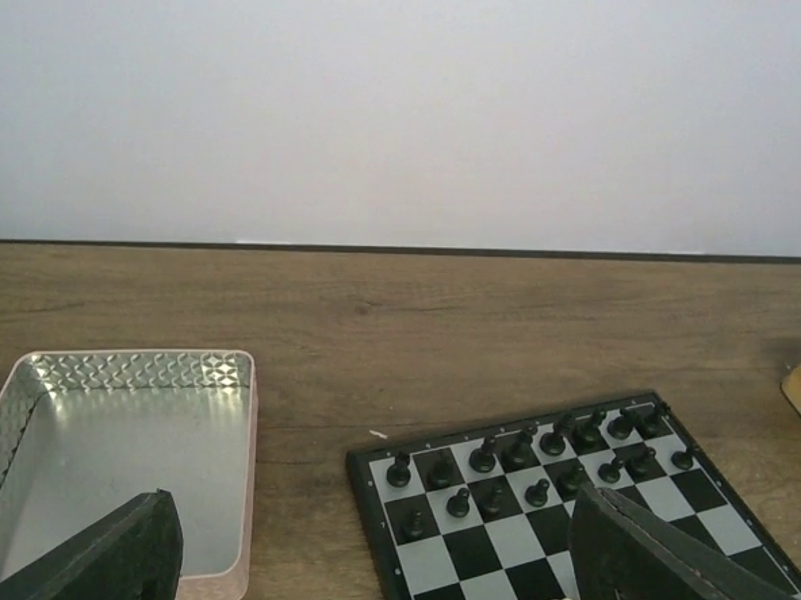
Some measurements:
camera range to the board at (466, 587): 332 millimeters.
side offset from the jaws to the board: 58 millimeters to the right.
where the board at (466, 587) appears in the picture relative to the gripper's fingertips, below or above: Below.
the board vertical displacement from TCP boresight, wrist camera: 216 millimeters down.
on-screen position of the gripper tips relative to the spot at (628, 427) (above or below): Below.
